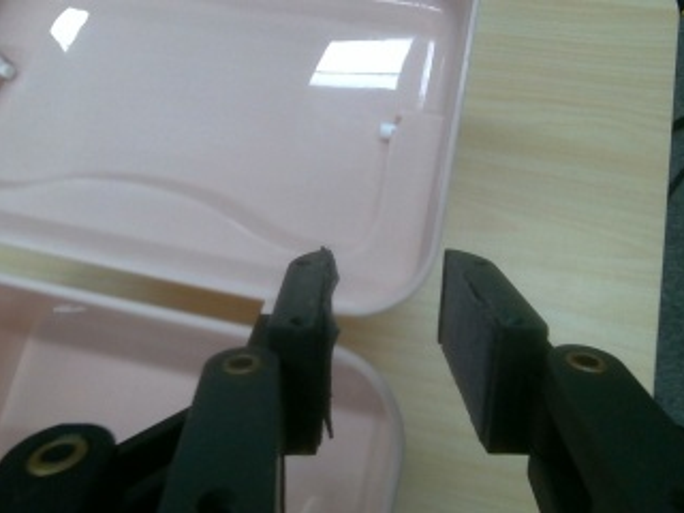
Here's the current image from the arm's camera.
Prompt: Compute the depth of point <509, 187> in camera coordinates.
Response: 10.4 inches

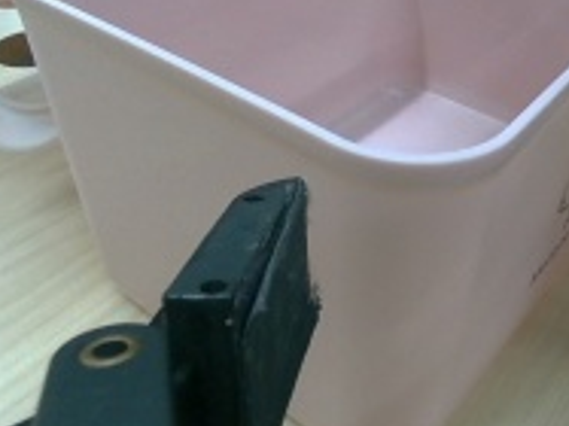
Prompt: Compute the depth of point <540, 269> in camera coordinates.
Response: 8.6 inches

